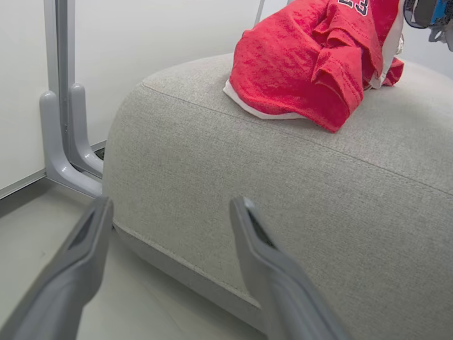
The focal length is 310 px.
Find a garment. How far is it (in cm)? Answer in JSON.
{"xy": [313, 55], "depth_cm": 30.2}
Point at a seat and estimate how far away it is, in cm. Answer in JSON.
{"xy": [427, 220], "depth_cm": 27.2}
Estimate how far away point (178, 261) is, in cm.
44.8
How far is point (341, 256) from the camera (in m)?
0.313
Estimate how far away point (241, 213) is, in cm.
9.3
